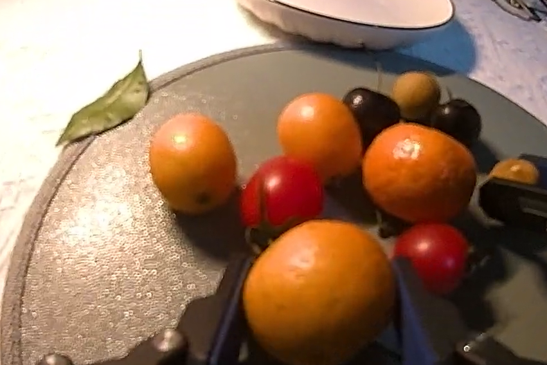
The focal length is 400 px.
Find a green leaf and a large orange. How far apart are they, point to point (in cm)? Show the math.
Green leaf: at (108, 105), depth ≈ 17.1 cm
Large orange: at (417, 172), depth ≈ 13.4 cm
Offset across the image ≈ 14.0 cm
Depth offset = 17.1 - 13.4 = 3.7 cm
Straight-line distance = √(offset across the image² + depth offset²) = √(14.0² + 3.7²) = 14.5 cm
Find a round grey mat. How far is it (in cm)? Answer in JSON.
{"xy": [96, 269], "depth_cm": 11.9}
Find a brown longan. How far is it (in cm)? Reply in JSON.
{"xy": [515, 172], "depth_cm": 15.6}
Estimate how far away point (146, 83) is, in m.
0.180
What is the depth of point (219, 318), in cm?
8.2
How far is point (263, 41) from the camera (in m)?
0.239
